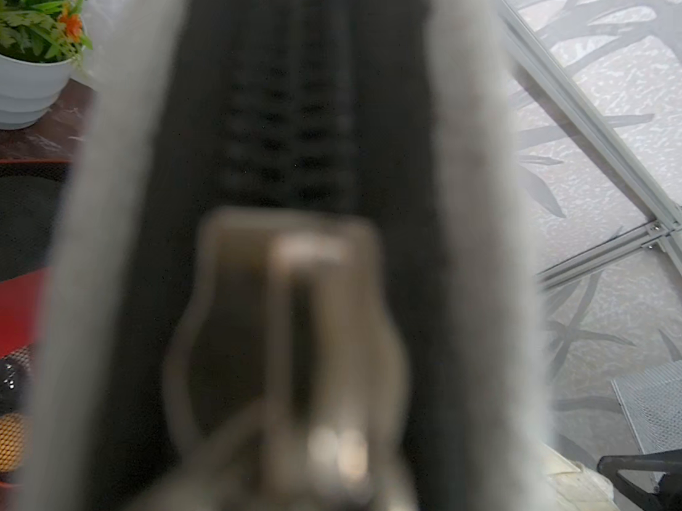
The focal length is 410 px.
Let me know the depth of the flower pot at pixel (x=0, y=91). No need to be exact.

Approximately 36 cm

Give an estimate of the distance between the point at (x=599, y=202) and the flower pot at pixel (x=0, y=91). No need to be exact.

Approximately 94 cm

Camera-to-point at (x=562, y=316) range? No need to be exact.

Approximately 99 cm

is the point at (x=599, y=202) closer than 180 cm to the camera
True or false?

True

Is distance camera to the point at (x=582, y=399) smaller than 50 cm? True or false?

False

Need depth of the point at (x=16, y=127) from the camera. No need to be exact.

Approximately 42 cm

